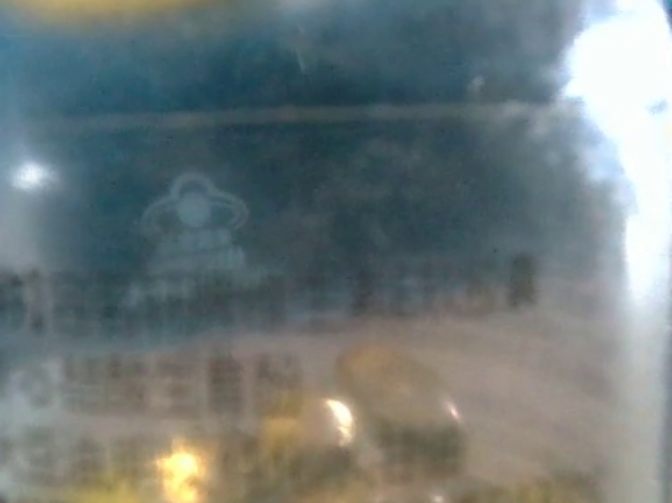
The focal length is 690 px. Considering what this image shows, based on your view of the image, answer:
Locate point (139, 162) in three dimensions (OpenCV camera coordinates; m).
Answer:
(-0.011, -0.005, 0.038)

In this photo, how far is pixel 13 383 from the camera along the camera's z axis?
3.9 centimetres

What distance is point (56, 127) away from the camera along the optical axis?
3.8 centimetres

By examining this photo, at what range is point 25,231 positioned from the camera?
3.8 centimetres

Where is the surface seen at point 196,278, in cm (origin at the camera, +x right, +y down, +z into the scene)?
(-0.8, 0.1, 3.8)

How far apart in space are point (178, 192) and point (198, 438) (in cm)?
1.4

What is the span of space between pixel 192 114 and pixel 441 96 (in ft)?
0.047

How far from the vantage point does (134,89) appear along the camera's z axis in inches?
1.51

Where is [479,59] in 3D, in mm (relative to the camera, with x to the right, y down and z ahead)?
(8, -11, 42)

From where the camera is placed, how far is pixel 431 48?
41mm

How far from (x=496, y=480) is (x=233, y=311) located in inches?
0.72

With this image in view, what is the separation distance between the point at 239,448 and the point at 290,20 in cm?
2.4

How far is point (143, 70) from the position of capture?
0.127ft

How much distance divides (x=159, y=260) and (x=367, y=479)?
1.7 centimetres

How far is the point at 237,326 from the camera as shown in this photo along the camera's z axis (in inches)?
1.51

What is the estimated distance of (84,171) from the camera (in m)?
0.038

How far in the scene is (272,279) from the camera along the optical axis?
39 millimetres
